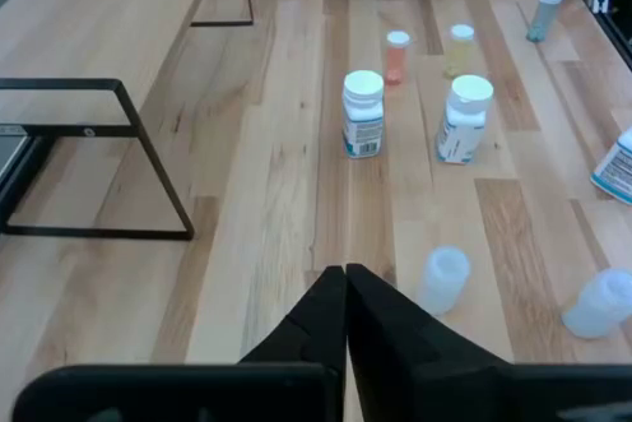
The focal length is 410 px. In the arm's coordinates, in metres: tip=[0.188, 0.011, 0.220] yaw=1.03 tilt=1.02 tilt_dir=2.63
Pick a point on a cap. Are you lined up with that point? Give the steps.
Cap: at (472, 88)
Going straight down, the gripper lands: below the picture
Error right in the picture ≈ 0.142 m
Error up in the picture ≈ 0.284 m
Picture right, in the arm's axes = (cos(yaw), sin(yaw)) = (cos(1.03), sin(1.03)) = (0.515, 0.857)
Picture up, in the arm's axes = (-sin(yaw), cos(yaw)) = (-0.857, 0.515)
Move = error right * picture right + error up * picture up = 0.142 * (0.515, 0.857) + 0.284 * (-0.857, 0.515) = (-0.170, 0.268) m
Target = tip + move = (0.188, 0.011) + (-0.170, 0.268) = (0.018, 0.279) m
Distance to move = sqrt((-0.170)^2 + 0.268^2) = 0.317 m
Lined up (within 0.02 m)? 0.317 >= 0.02, so no
